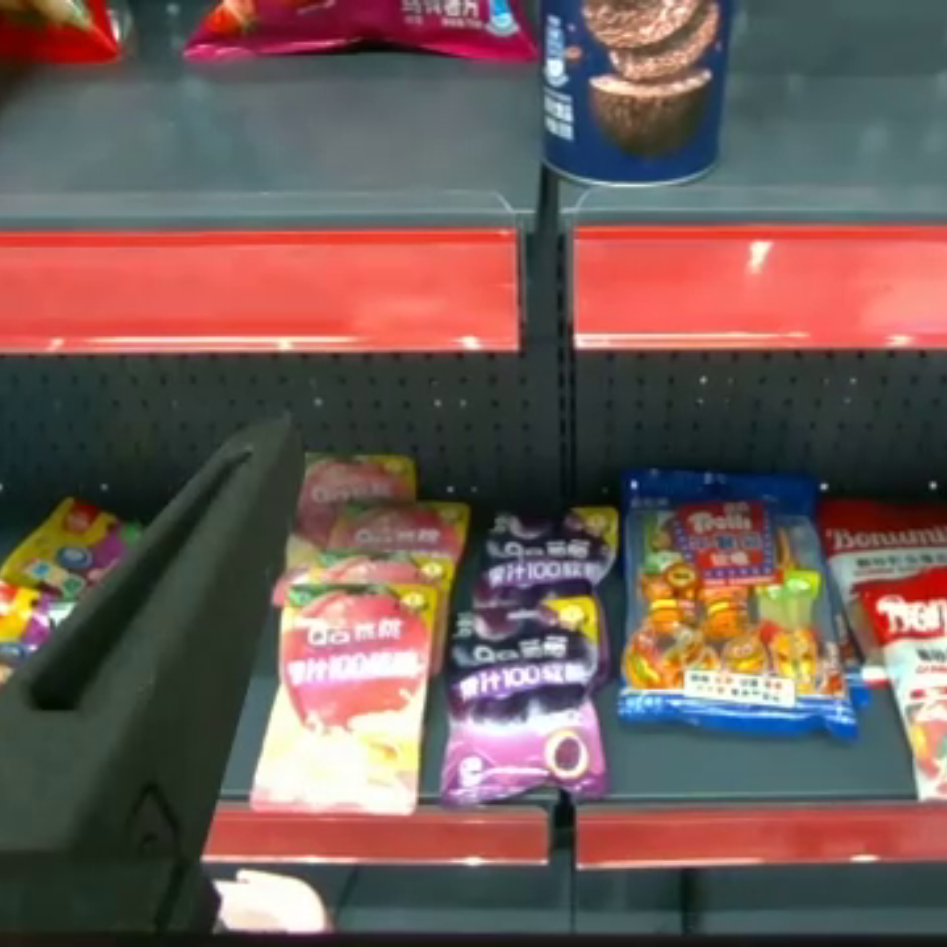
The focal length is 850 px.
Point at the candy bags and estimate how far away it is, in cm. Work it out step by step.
Location: (737, 632)
Edges: (627, 601), (832, 606)
Span in pixels = √((832 − 627)² + (606 − 601)²) = 205 px
Actual span ≈ 15.4 cm
Depth = focal length × actual span / span in pixels = 850 × 15.4 / 205 = 63.9 cm
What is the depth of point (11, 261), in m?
0.281
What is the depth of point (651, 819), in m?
0.563
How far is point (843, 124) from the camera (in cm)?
32.8
